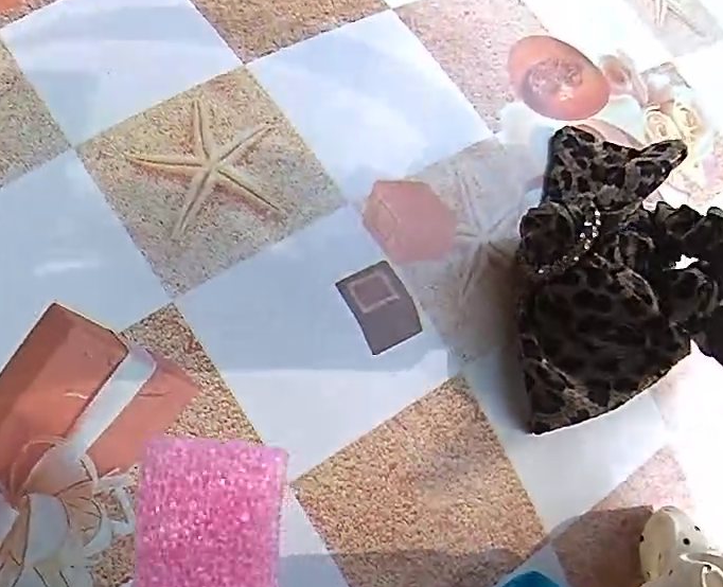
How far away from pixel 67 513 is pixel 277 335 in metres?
0.080

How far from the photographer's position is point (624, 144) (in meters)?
0.253

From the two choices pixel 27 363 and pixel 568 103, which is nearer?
pixel 27 363

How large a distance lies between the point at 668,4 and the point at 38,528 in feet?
1.214

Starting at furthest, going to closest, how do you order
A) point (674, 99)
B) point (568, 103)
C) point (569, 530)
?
point (674, 99), point (568, 103), point (569, 530)

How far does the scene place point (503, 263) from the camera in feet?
0.720

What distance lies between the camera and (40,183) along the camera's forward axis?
0.186m

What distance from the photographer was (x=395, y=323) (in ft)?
0.665

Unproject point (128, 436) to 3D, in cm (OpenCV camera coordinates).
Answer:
(-6.5, 3.9, 17.2)

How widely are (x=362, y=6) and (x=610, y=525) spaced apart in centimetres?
20.6

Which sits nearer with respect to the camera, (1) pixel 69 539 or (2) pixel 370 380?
(1) pixel 69 539

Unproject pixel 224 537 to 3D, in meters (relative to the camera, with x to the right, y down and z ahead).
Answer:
(-0.018, 0.033, 0.082)

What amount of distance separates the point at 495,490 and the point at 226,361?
0.093 meters

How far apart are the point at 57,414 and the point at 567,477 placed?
16.3cm

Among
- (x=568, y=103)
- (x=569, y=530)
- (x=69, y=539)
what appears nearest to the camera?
(x=69, y=539)

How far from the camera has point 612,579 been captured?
20.2 centimetres

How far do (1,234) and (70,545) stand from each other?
98 mm

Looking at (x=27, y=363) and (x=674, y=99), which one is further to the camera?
(x=674, y=99)

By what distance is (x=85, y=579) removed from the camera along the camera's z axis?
157mm

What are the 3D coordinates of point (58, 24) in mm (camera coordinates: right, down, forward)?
(-99, -103, 204)

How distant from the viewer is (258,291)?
0.636 ft

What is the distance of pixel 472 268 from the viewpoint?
0.707 feet

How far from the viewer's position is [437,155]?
0.738ft
